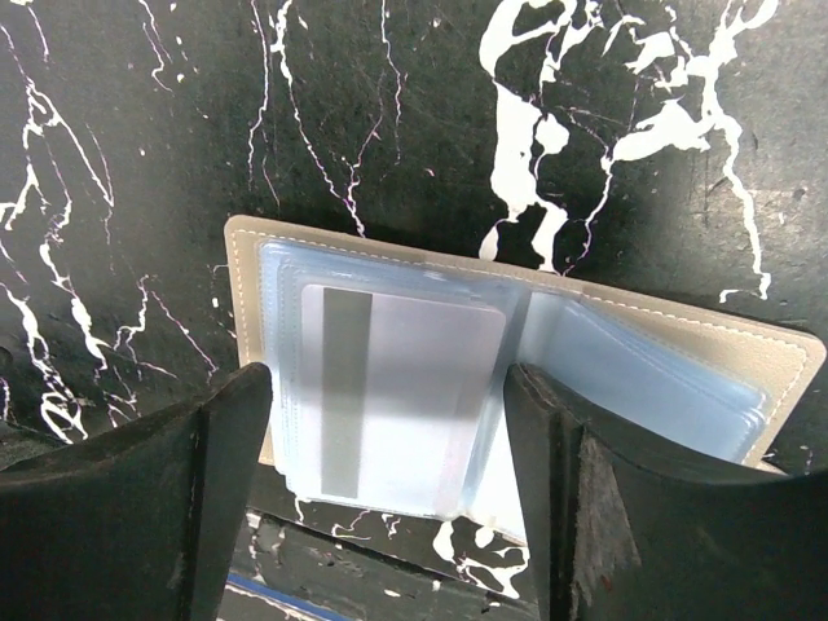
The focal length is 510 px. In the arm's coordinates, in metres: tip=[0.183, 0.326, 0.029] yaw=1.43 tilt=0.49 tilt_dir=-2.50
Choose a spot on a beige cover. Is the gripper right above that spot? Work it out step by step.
Beige cover: pixel (774, 359)
Where the gripper would land: (387, 372)
Error right in the image ≈ 0.098 m
Error up in the image ≈ 0.018 m
Image right, in the arm's axes = (cos(yaw), sin(yaw)) = (cos(1.43), sin(1.43)) = (0.140, 0.990)
Image up, in the arm's axes = (-sin(yaw), cos(yaw)) = (-0.990, 0.140)
Move = error right * image right + error up * image up = 0.098 * (0.140, 0.990) + 0.018 * (-0.990, 0.140) = (-0.004, 0.100) m
Goal = tip + move = (0.183, 0.326) + (-0.004, 0.100) = (0.179, 0.426) m
Length of the move = sqrt((-0.004)^2 + 0.100^2) = 0.100 m
Lined up (within 0.02 m)? 0.100 >= 0.02, so no
